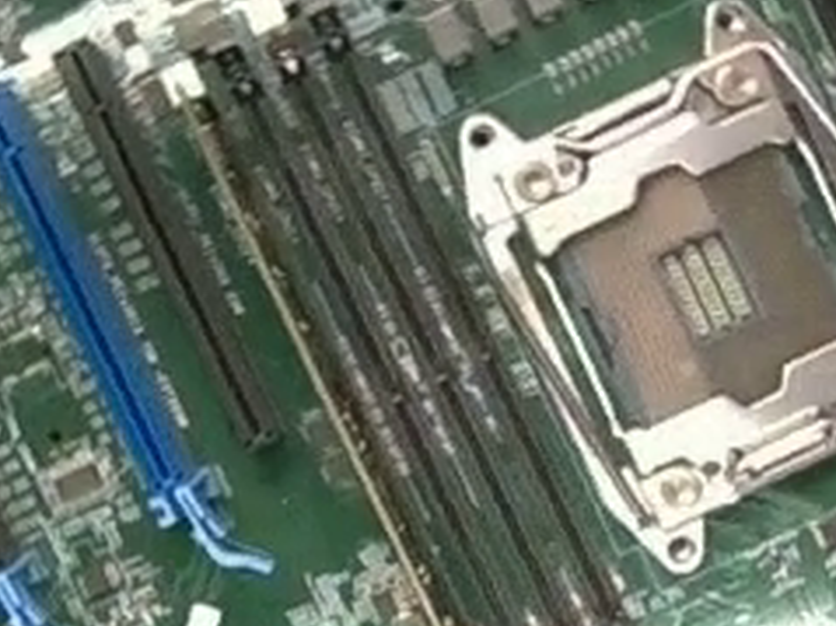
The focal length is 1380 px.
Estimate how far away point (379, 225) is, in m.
0.284
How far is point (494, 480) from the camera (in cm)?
28.4
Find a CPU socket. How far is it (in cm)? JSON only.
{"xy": [690, 246], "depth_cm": 28.6}
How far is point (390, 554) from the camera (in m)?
0.289
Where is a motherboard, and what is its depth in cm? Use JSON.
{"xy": [487, 190], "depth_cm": 28.7}
